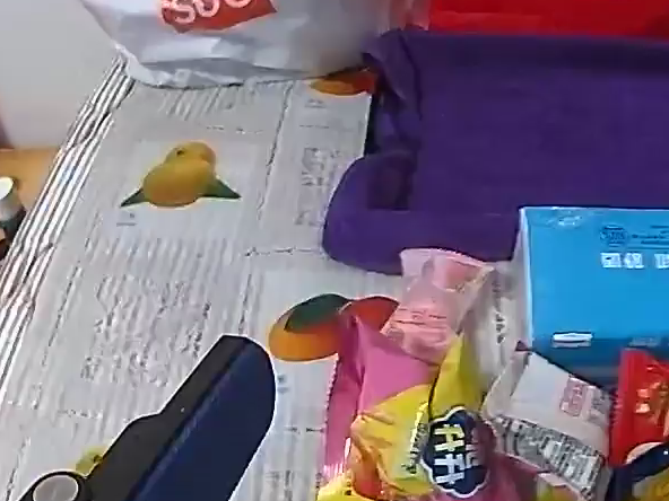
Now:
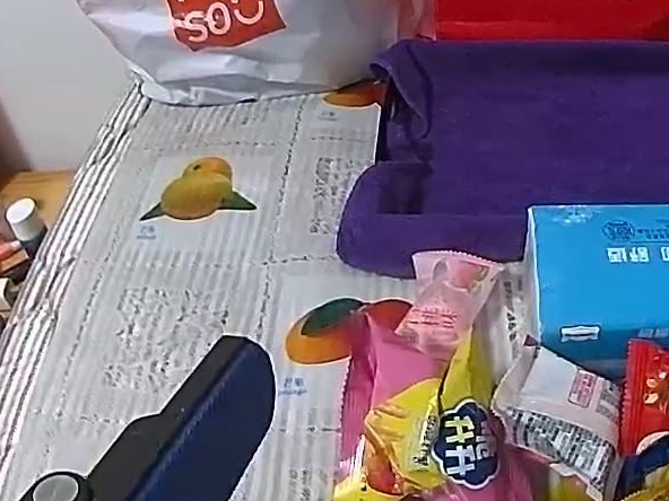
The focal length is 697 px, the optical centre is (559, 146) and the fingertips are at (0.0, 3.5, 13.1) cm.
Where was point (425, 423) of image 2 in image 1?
[415, 431]
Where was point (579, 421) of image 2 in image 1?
[569, 430]
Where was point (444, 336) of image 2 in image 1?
[432, 338]
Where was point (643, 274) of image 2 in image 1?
[637, 281]
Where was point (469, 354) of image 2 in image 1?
[460, 360]
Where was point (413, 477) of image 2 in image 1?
[400, 484]
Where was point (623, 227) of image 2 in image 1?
[617, 232]
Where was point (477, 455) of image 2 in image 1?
[466, 463]
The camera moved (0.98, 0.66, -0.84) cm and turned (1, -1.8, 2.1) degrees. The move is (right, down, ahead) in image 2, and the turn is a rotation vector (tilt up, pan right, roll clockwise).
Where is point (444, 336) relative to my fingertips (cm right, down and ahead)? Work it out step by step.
In image 1: (432, 338)
Lens distortion: small
With the camera's turn undone = (432, 338) rotated by (-1, 1.8, -2.1) degrees = (461, 354)
Disparity in y = 354 - 336 = 18 px
Pixels from centre = 354 - 146 = 208 px
Depth = (focal length × move down - pixels from centre × move ahead) / disparity = (697 × 0.66 - 208 × (-0.84)) / 18 = (460.02 - (-174.72)) / 18 = 634.74 / 18 = 35.3 cm
Right of the camera ≈ -6.1 cm
Down from the camera ≈ 10.0 cm
From the fingertips = (right, down, depth) - fingertips = (-6.1, 10.0, 35.3) - (0.0, 3.5, 13.1) = (-6.1, 6.5, 22.2) cm
Between the fingers? no
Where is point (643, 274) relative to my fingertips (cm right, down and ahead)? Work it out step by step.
In image 1: (637, 281)
Lens distortion: small
With the camera's turn undone = (637, 281) rotated by (-1, 1.8, -2.1) degrees = (665, 291)
Disparity in x = 665 - 643 = 22 px
Pixels from centre = 665 - 559 = 106 px
Depth = (focal length × move right - pixels from centre × move ahead) / disparity = (697 × 0.98 - 106 × (-0.84)) / 22 = (683.06 - (-89.04)) / 22 = 772.1 / 22 = 35.1 cm
Right of the camera ≈ 4.3 cm
Down from the camera ≈ 6.6 cm
From the fingertips = (right, down, depth) - fingertips = (4.3, 6.6, 35.1) - (0.0, 3.5, 13.1) = (4.3, 3.1, 22.0) cm
Between the fingers? no
